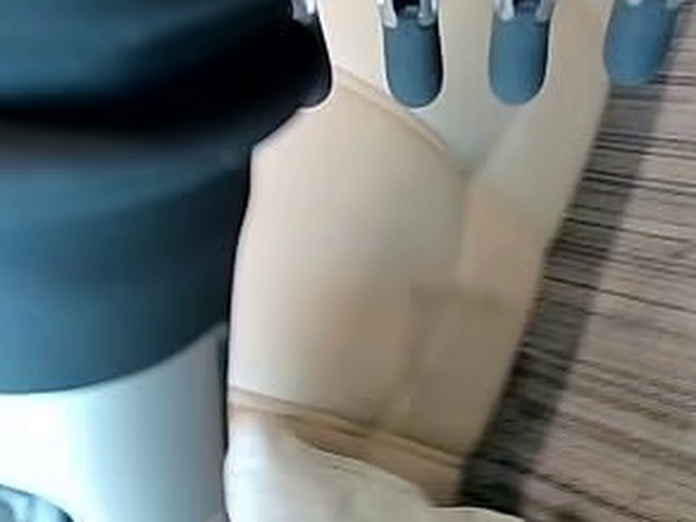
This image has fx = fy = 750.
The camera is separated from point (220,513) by 8.8 centimeters.
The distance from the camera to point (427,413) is 54.7 centimeters.
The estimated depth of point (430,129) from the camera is 47.5 centimeters.
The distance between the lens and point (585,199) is 70.4 centimeters.
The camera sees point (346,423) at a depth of 45.6 centimeters.
